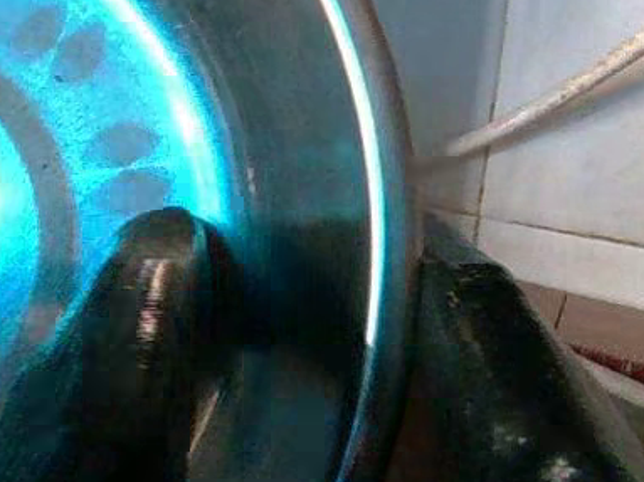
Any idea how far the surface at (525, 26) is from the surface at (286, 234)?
approximately 33.3 centimeters
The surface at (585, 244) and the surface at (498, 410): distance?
approximately 36.9 centimeters
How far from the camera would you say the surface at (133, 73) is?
approximately 11.1 centimeters
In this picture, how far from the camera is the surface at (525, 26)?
approximately 38.7 centimeters
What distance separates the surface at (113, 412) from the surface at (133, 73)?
approximately 6.8 centimeters
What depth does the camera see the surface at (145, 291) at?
approximately 7.2 centimeters
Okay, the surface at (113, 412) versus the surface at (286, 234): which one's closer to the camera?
the surface at (113, 412)
